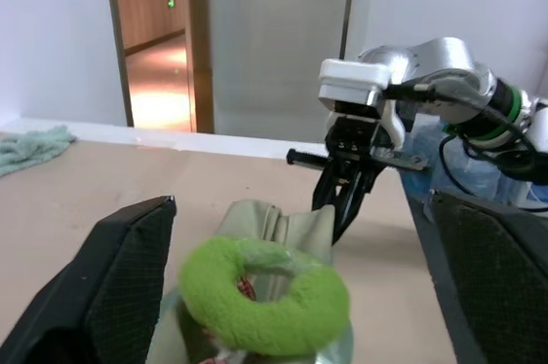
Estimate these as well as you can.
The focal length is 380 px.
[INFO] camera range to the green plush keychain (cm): 16.7
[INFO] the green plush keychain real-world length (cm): 8.3
